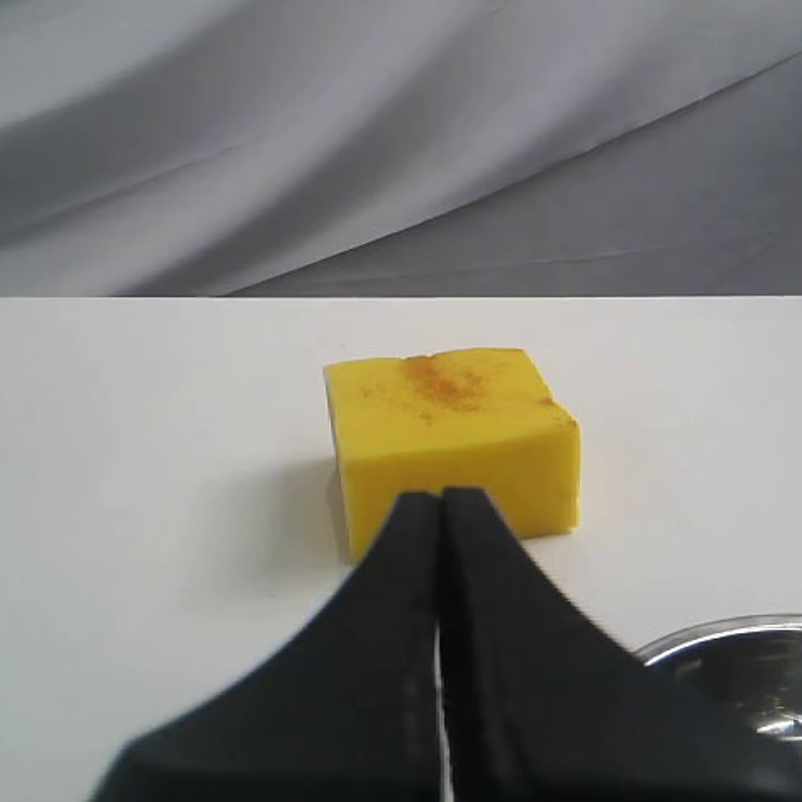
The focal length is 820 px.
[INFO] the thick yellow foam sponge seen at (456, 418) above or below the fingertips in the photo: above
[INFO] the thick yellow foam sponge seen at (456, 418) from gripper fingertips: 25.6 centimetres
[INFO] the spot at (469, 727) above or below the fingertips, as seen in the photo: below
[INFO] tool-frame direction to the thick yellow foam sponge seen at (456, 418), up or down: down
